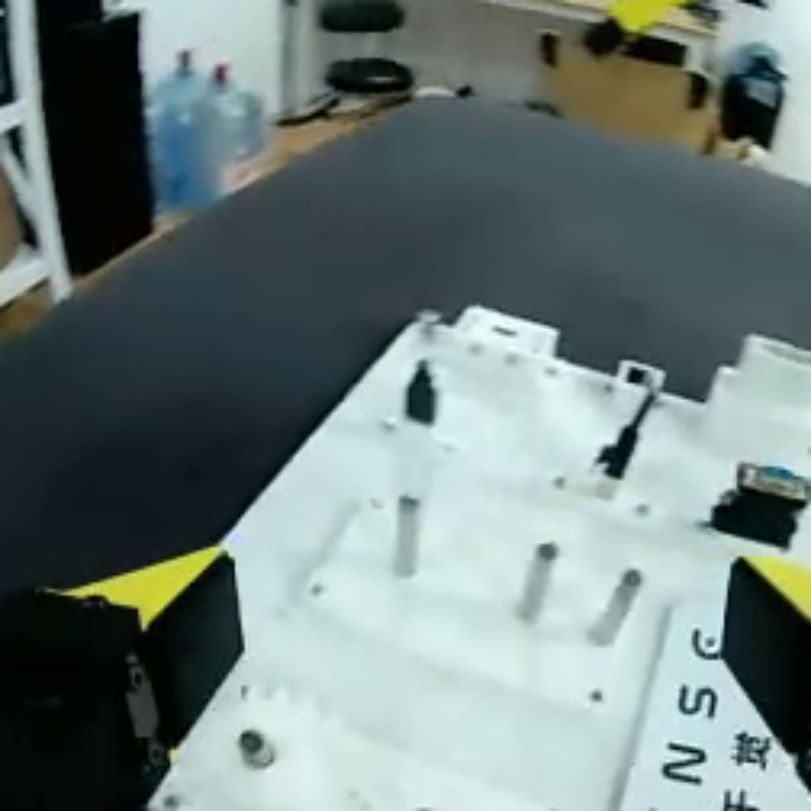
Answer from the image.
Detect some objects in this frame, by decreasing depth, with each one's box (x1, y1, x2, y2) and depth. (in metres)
cardboard box: [541, 32, 718, 154], 1.606 m
black connector plug: [406, 360, 438, 425], 0.302 m

